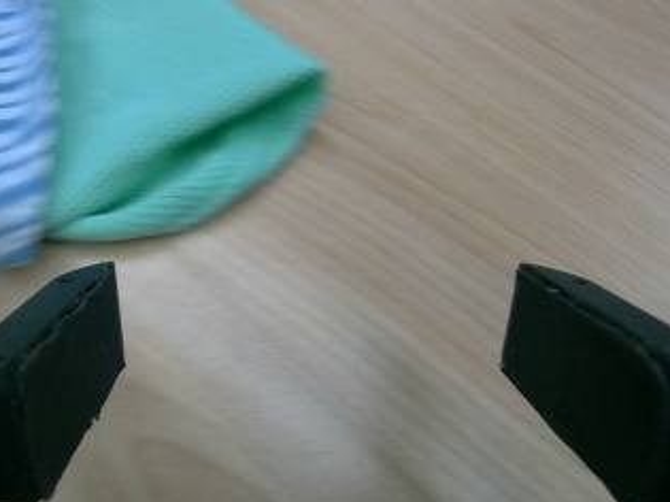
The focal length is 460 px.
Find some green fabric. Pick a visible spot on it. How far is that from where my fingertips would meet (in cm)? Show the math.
Where the fingertips would meet: pixel (310, 281), depth ≈ 11.2 cm
Green fabric: pixel (190, 92), depth ≈ 14.3 cm
Ahead = object depth − fingertip depth = 14.3 − 11.2 = 3.1 cm
Right of the fingertips ≈ -3.5 cm
Down from the fingertips ≈ -5.7 cm
Straight-line distance = √(ahead² + right² + down²) = √(3.1² + (-3.5)² + (-5.7)²) = 7.4 cm
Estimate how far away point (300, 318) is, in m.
0.131
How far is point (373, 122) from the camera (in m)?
0.168
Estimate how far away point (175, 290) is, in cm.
13.3
